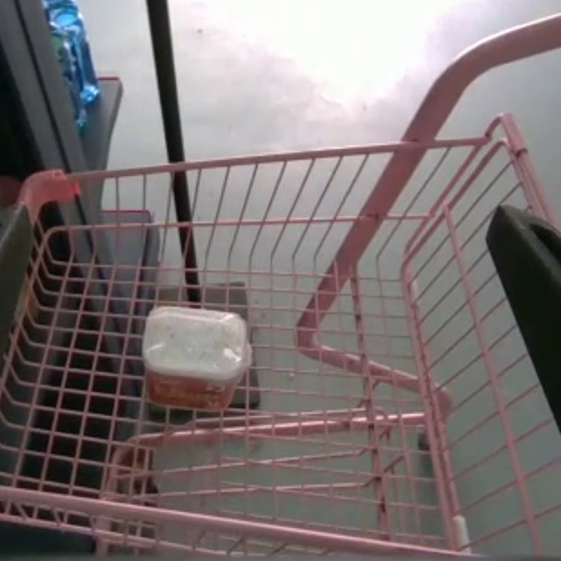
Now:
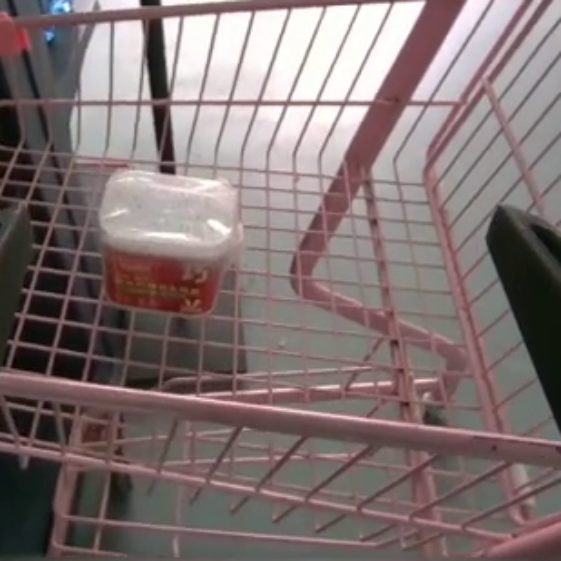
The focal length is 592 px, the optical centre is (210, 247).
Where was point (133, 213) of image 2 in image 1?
[168, 343]
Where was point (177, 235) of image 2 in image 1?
[201, 362]
